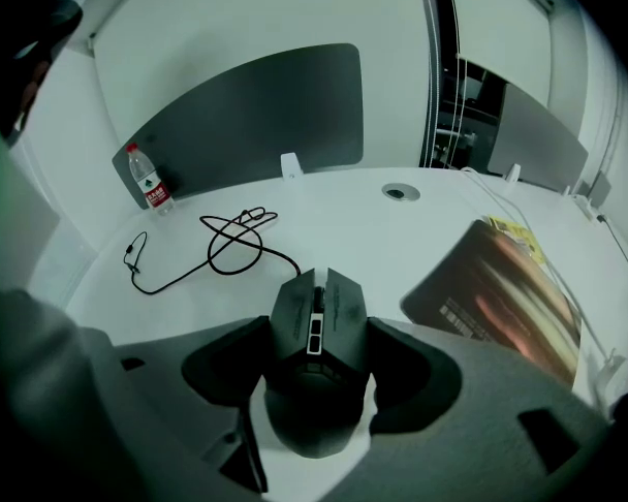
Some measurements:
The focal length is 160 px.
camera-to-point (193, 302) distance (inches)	6
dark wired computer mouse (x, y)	(317, 306)
